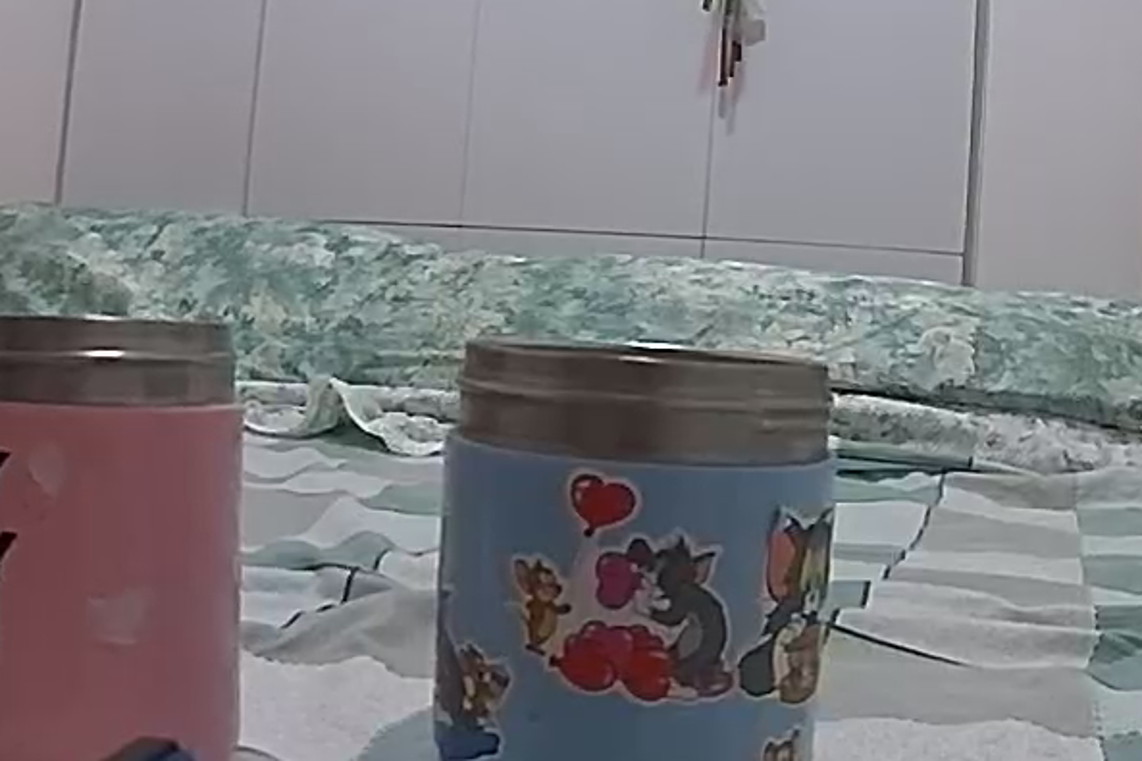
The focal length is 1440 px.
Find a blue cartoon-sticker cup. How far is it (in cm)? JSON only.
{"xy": [638, 505], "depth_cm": 26.2}
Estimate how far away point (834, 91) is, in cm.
231.5
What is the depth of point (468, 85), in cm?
243.0
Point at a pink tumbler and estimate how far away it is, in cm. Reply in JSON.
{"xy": [72, 453], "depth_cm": 28.4}
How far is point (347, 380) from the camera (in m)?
1.229
